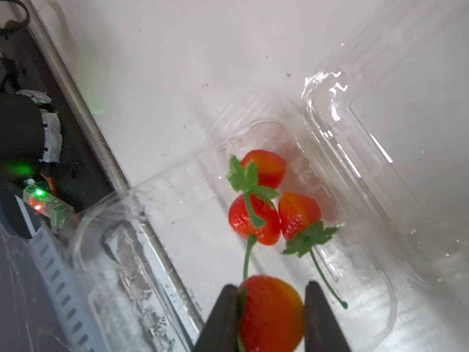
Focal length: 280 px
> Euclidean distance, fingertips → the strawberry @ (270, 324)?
0.014 metres.
